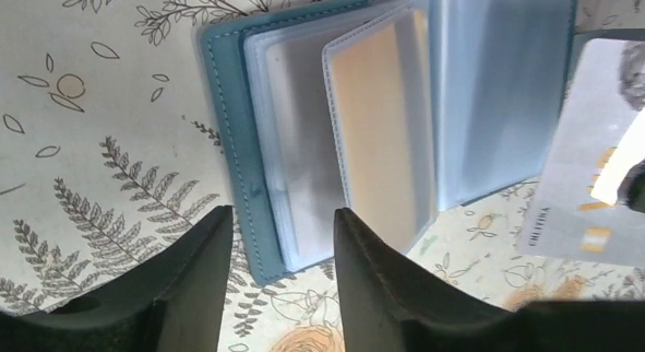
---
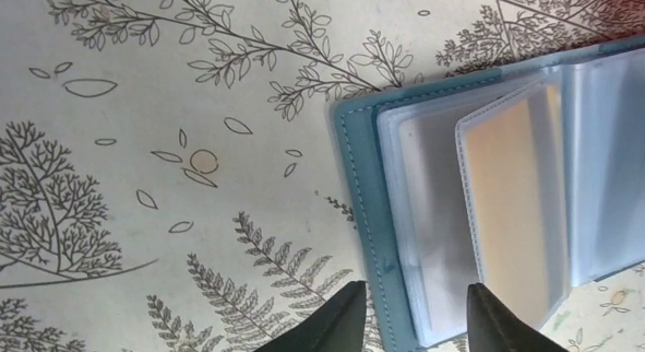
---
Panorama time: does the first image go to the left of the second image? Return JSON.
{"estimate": "no"}
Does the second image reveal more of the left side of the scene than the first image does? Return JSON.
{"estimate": "yes"}
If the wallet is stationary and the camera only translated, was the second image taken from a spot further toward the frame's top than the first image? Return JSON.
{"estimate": "yes"}
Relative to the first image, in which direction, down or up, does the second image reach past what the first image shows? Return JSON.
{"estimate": "up"}
